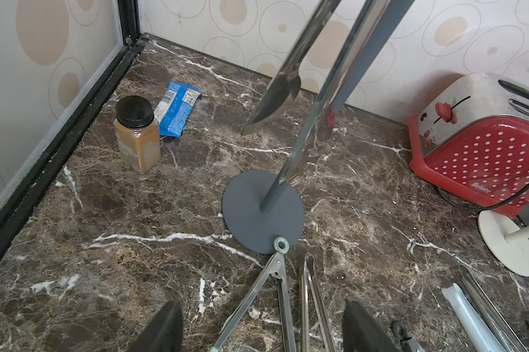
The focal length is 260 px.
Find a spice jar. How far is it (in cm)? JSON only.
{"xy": [135, 124], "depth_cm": 31.6}
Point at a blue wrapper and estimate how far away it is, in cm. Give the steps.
Pixel: (174, 108)
Edge pixels: (159, 102), (188, 116)
Size in pixels = sqrt((188 - 159)**2 + (116 - 102)**2) = 32 px
Physical size ~ 5.5 cm
Distance from the camera = focal length * physical size / size in pixels = 260 * 5.5 / 32 = 44.7 cm
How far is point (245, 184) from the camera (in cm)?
43.1
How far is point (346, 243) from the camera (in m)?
0.43
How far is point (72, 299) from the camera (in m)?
0.29
